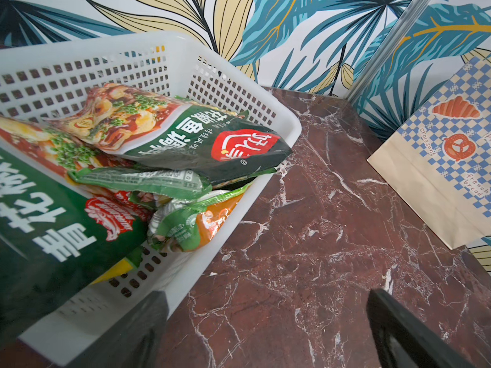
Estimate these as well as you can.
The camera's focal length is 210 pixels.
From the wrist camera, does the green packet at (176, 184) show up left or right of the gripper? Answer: left
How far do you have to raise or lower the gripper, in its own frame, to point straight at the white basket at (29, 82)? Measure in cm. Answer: 7.3 centimeters up
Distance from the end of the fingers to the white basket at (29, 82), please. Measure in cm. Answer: 30.5 centimeters
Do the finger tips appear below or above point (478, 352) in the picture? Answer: above
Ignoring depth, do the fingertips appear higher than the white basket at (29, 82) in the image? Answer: no
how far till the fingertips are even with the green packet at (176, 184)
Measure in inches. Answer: 3.1 inches
